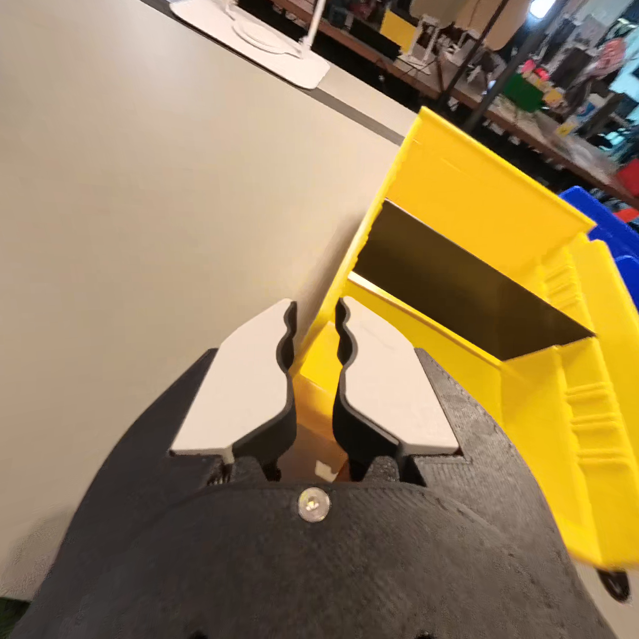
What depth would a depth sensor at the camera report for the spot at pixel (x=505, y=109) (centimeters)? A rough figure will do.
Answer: 147
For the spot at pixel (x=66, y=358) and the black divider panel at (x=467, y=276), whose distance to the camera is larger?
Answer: black divider panel at (x=467, y=276)
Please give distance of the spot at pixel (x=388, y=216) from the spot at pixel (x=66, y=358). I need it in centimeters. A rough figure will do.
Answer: 22
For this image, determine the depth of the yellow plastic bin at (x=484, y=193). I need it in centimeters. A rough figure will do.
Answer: 27
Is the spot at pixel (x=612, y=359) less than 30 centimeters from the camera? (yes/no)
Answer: Yes.
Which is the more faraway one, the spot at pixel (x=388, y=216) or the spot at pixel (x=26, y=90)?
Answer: spot at pixel (x=26, y=90)
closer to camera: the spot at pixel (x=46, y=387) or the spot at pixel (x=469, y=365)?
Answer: spot at pixel (x=46, y=387)
